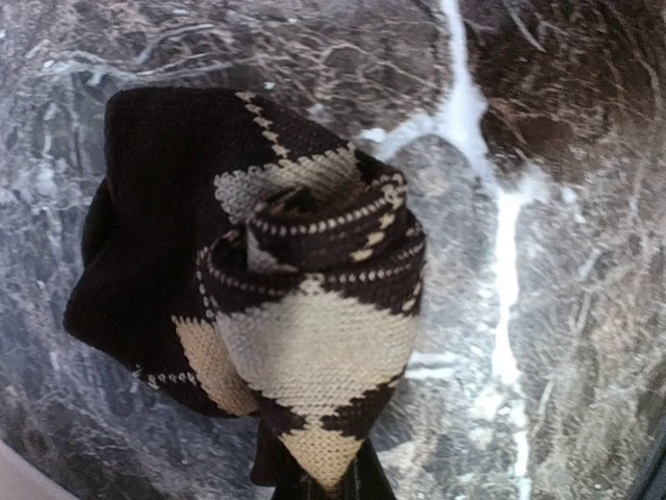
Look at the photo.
(1) I want to know how far the point at (66, 360) is from the camera. Report lengths in inches. Round it.
Solution: About 4 in
(2) Looking at this photo, what's the depth of the point at (81, 27), in inches? Round it.
Solution: About 3 in
(3) What depth would a depth sensor at the camera report for the point at (408, 475), in inches? Round it.
Solution: About 4 in
